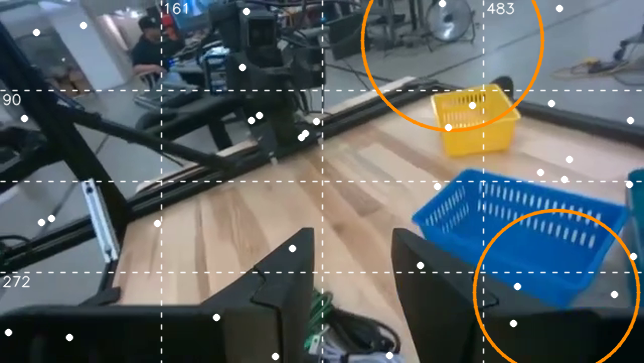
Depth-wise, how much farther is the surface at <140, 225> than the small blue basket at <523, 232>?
25 centimeters

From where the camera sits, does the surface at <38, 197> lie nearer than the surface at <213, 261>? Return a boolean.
false

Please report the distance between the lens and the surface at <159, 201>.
64 centimeters

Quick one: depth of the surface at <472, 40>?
381 centimeters

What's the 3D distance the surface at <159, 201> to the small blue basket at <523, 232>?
61 centimeters

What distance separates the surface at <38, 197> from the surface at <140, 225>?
316 centimeters

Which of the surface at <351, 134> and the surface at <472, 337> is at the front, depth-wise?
the surface at <472, 337>

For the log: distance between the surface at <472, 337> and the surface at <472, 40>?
447 centimeters

